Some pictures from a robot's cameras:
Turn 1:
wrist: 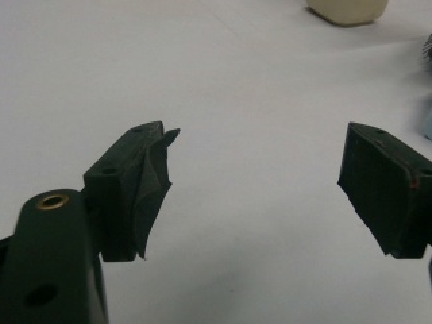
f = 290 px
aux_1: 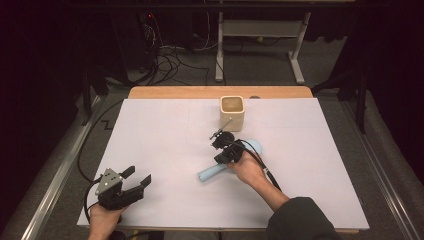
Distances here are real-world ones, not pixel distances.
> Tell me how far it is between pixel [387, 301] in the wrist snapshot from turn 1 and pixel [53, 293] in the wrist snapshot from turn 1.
5.2 in
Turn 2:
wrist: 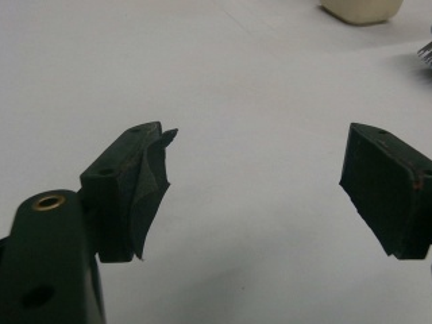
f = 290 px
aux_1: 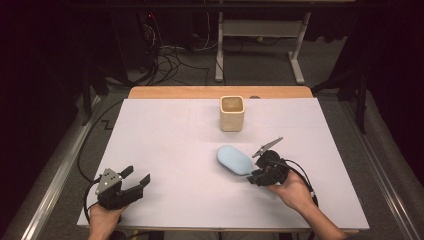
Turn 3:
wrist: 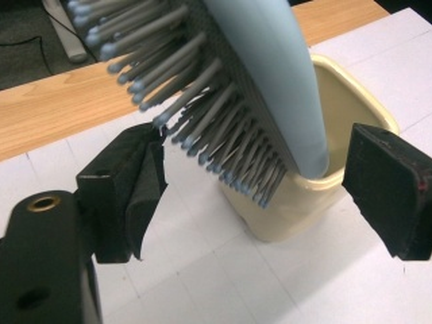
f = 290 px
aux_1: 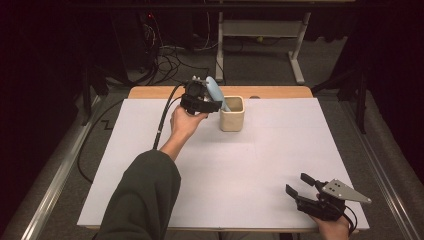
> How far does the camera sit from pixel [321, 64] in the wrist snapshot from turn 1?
10.7 in
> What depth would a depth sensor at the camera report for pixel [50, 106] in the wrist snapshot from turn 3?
12.1 in
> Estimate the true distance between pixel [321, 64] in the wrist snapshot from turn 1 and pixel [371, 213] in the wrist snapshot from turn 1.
8.7 in
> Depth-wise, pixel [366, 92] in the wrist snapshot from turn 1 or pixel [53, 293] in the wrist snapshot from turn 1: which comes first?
pixel [53, 293] in the wrist snapshot from turn 1
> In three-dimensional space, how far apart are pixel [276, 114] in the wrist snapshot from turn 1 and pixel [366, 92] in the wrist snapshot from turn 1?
3.7 in
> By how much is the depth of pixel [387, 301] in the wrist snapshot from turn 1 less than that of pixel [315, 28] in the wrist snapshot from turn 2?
7.9 in
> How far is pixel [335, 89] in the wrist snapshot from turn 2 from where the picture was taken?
9.4 in
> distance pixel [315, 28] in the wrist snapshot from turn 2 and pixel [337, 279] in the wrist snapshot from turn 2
11.5 in
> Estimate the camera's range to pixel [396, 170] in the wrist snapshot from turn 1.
3.0 in
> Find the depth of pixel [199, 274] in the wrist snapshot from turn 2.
5.1 in
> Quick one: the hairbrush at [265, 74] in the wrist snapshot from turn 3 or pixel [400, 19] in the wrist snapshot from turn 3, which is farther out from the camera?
pixel [400, 19] in the wrist snapshot from turn 3
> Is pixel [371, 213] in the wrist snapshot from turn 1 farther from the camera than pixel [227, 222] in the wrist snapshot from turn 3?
no
